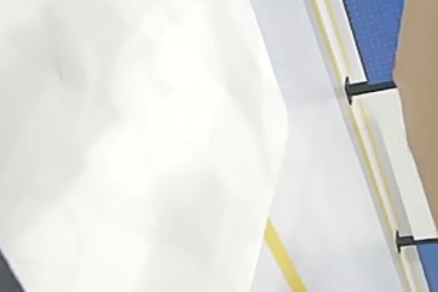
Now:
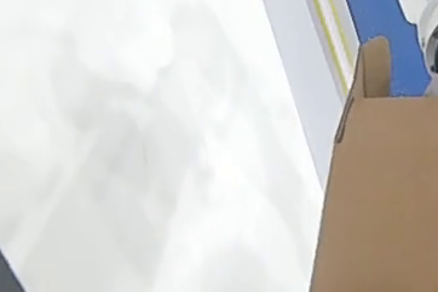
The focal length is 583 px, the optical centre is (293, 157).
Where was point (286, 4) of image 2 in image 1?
out of view
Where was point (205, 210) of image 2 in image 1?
[145, 133]
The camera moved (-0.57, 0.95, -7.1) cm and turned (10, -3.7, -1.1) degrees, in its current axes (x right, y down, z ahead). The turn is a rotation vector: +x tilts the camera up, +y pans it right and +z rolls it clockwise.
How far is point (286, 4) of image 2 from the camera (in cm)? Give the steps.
In image 1: out of view, so can't triangulate
Estimated depth ≈ 277.5 cm
